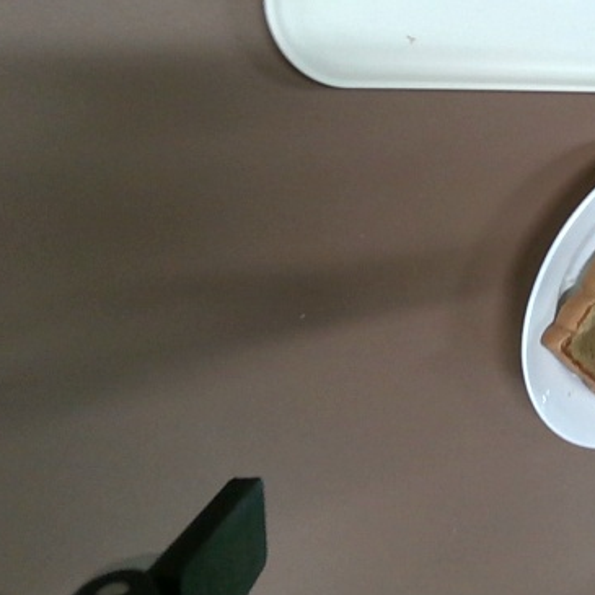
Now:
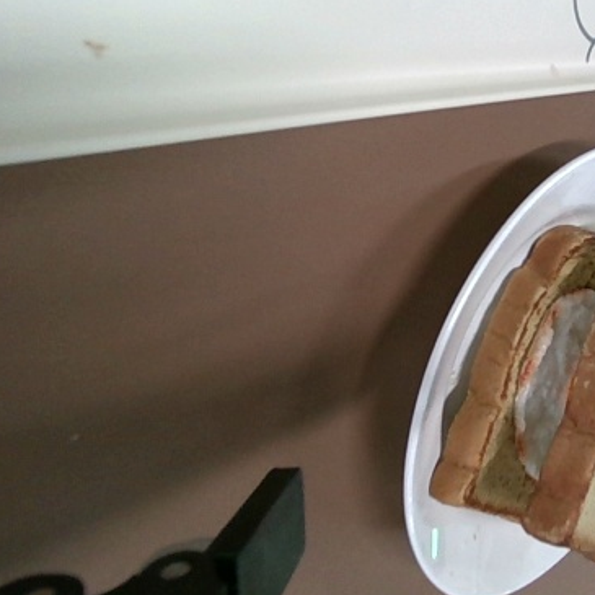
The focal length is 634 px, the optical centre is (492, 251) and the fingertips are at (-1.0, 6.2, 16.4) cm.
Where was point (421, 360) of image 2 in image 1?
[543, 253]
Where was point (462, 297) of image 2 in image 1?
[578, 209]
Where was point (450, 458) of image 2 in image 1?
[558, 323]
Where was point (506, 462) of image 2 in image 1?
out of view
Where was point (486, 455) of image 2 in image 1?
[582, 326]
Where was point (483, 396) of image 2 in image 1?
[588, 291]
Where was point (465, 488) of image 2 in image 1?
[563, 340]
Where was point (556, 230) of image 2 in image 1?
out of view
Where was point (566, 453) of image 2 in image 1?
out of view
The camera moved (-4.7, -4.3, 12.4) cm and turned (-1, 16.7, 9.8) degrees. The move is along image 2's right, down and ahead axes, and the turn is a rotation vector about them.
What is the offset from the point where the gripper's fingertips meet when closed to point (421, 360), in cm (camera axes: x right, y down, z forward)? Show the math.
In image 1: (543, 253)
Lens distortion: small
Without the rotation = (543, 253) rotated by (1, -16.7, -9.8) degrees = (356, 249)
Shift in y = 249 - 360 = -111 px
Pixels from centre = 249 - 251 = -2 px
Depth = (focal length * move down - pixels from centre * move ahead) / shift = (634 * (-4.3) - (-2) * 12.4) / (-111) = (-2726.2 - (-24.8)) / (-111) = -2701.4 / (-111) = 24.3 cm
Right of the camera = (x - centre x) * depth / focal length = (421 - 492) * 24.3 / 634 = -2.7 cm
Down from the camera = (y - centre y) * depth / focal length = (360 - 251) * 24.3 / 634 = 4.2 cm
Offset = (right, down, depth) - fingertips = (-2.7, 4.2, 24.3) - (-1.0, 6.2, 16.4) = (-1.7, -2.0, 7.9) cm
Between the fingers? no
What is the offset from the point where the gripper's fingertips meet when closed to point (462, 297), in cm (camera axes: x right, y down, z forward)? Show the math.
In image 1: (578, 209)
Lens distortion: small
Without the rotation = (578, 209) rotated by (1, -16.7, -9.8) degrees = (383, 199)
Shift in y = 199 - 297 = -98 px
Pixels from centre = 199 - 251 = -52 px
Depth = (focal length * move down - pixels from centre * move ahead) / shift = (634 * (-4.3) - (-52) * 12.4) / (-98) = (-2726.2 - (-644.8)) / (-98) = -2081.4 / (-98) = 21.2 cm
Right of the camera = (x - centre x) * depth / focal length = (462 - 492) * 21.2 / 634 = -1.0 cm
Down from the camera = (y - centre y) * depth / focal length = (297 - 251) * 21.2 / 634 = 1.5 cm
Offset = (right, down, depth) - fingertips = (-1.0, 1.5, 21.2) - (-1.0, 6.2, 16.4) = (0.0, -4.7, 4.8) cm
Between the fingers? no
